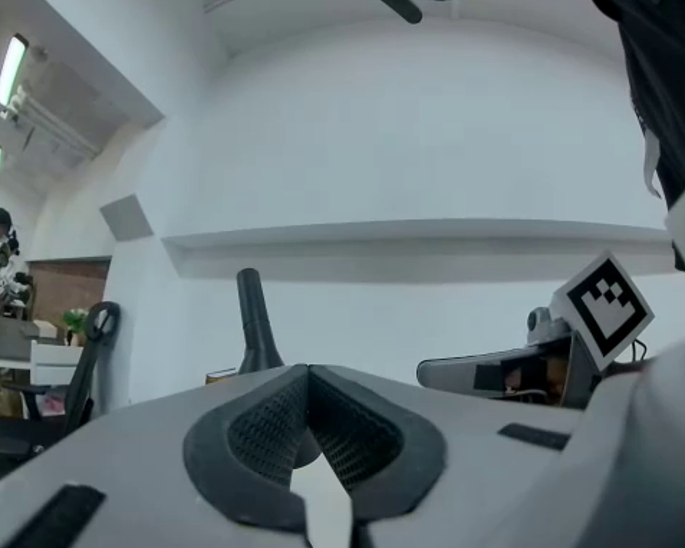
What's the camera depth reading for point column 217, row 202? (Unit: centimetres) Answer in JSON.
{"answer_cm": 72.6}
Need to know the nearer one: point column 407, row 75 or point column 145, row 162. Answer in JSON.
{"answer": "point column 145, row 162"}
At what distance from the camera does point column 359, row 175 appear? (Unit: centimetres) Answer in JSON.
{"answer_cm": 65.3}
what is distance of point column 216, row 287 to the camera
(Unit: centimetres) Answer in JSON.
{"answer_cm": 82.3}
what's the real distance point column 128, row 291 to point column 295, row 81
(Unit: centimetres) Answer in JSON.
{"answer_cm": 130.1}
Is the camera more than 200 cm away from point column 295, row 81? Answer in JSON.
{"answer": false}
